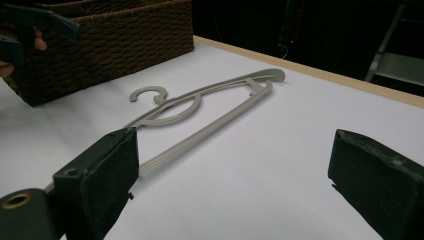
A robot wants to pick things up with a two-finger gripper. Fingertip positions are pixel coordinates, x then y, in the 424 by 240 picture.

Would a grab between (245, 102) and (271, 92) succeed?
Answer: No

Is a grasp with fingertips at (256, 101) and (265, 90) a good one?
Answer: No

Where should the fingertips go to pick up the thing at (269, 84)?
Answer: [[250, 94], [267, 100]]

